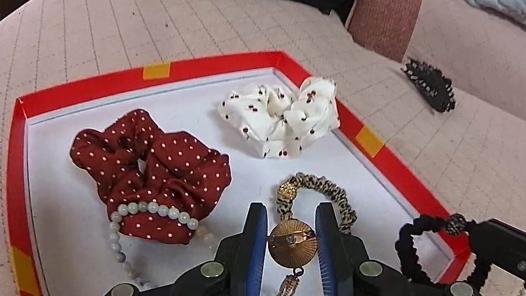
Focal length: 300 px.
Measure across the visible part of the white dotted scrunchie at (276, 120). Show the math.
Real span ≈ 5.8 cm
Opposite edges: (275, 86), (285, 157)
Span in pixels = sqrt((285 - 275)^2 + (157 - 86)^2) = 72 px
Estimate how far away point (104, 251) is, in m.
0.136
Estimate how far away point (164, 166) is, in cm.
16.2
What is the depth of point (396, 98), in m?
0.385
